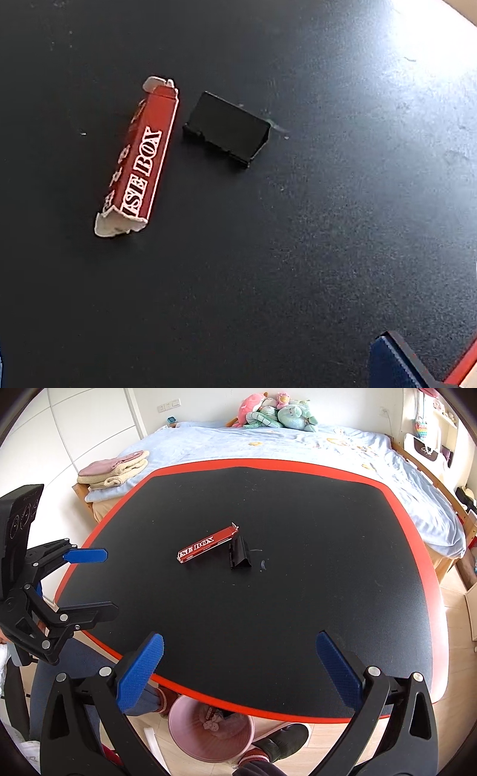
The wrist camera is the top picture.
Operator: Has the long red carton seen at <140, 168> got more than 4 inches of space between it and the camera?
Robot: Yes.
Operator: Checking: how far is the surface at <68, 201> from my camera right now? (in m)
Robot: 0.20
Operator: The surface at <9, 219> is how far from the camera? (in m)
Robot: 0.19
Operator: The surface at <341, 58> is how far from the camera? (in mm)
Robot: 313
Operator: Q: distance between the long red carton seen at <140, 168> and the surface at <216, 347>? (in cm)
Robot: 9
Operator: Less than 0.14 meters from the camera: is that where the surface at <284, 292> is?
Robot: No.
